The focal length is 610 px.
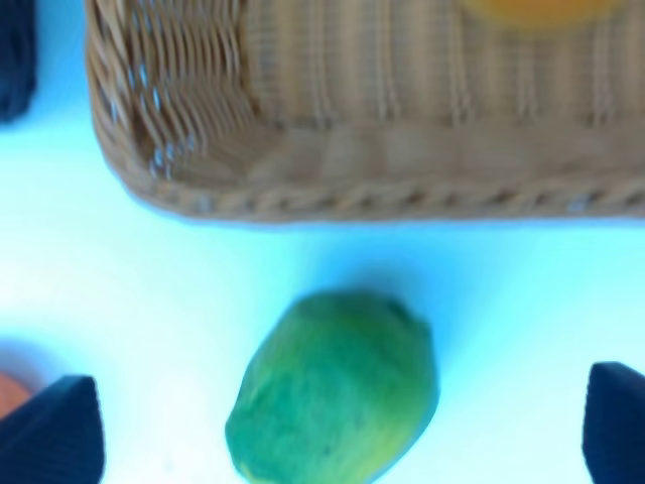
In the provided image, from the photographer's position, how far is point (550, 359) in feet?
0.787

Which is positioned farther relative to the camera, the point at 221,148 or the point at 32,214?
the point at 32,214

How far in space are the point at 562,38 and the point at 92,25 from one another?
0.159 metres

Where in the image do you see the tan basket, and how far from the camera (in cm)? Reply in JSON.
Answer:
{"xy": [353, 193], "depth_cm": 17.8}

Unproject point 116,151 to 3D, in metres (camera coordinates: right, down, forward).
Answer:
(-0.060, -0.026, 0.177)

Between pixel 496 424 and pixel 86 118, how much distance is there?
20.6 centimetres

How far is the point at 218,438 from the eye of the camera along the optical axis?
0.257 m

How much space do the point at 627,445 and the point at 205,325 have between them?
182 mm

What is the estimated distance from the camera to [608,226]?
0.776 feet

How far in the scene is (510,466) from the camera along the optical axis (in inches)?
9.54

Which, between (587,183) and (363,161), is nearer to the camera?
(587,183)

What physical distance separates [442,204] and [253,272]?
0.334ft

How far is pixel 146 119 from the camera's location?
0.595 ft

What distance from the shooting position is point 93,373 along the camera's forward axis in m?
0.262

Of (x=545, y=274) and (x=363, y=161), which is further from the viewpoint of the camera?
(x=545, y=274)

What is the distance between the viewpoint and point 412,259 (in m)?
0.246

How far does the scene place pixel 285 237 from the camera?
251 mm

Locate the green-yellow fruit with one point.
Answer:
(338,398)

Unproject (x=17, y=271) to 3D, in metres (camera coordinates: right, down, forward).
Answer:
(-0.131, 0.012, 0.264)
